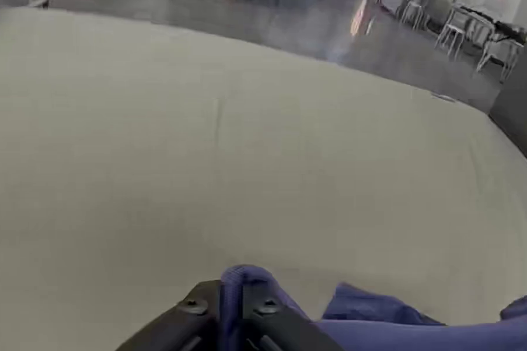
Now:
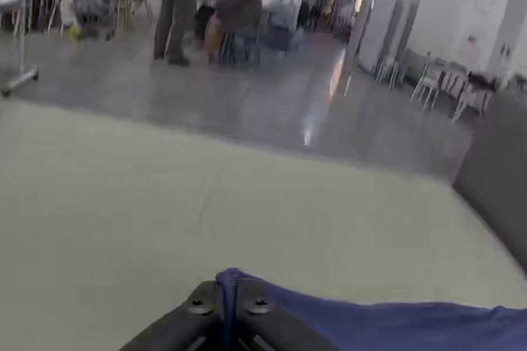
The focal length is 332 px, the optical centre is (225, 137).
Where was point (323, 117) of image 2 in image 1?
[346, 52]
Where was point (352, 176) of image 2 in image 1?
[387, 89]
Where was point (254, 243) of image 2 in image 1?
[284, 139]
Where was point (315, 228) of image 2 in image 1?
[352, 131]
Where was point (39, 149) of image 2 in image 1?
[40, 46]
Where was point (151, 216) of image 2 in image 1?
[163, 106]
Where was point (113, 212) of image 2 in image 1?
[118, 101]
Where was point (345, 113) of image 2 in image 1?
[369, 49]
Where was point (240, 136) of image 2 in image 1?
hidden
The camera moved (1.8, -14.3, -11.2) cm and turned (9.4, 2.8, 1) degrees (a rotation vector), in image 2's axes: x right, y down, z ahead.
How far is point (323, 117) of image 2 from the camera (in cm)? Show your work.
Match in image 1: (346, 52)
Lens distortion: too large to triangulate
Depth by eye ~ 334.2 cm
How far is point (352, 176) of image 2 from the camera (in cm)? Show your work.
Match in image 1: (387, 89)
Lens distortion: too large to triangulate
Depth by eye ~ 118.8 cm
